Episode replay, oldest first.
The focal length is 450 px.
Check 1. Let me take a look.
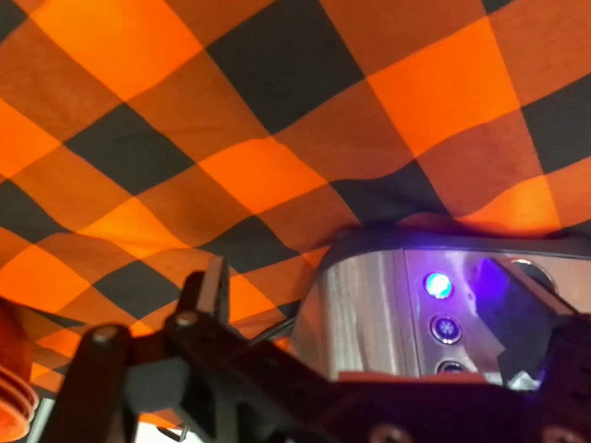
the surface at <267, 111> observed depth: 17 cm.
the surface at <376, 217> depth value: 22 cm.
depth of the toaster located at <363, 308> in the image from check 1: 19 cm.
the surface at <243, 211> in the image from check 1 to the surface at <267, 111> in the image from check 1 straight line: 6 cm.
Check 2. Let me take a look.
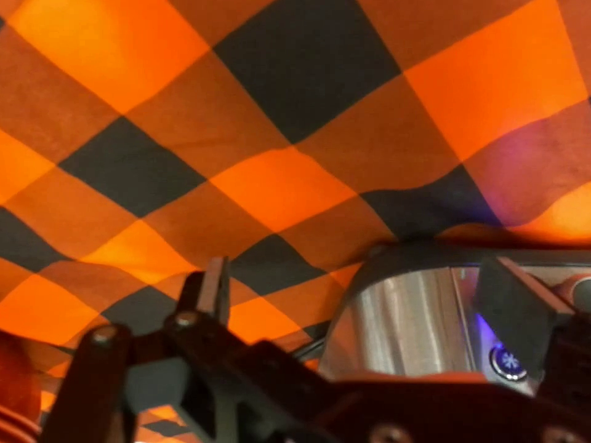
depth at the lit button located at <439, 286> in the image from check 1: 19 cm.
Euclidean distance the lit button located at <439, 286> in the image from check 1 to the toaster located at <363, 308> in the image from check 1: 3 cm.
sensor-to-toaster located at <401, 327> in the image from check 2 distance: 17 cm.
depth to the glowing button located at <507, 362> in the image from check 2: 15 cm.
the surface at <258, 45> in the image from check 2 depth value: 13 cm.
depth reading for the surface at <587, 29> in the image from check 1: 15 cm.
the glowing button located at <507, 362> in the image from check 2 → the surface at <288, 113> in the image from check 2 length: 11 cm.
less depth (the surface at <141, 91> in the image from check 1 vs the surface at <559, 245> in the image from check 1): The surface at <141, 91> in the image from check 1.
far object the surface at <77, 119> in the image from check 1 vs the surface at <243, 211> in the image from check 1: The surface at <243, 211> in the image from check 1.
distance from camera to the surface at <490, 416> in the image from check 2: 9 cm.
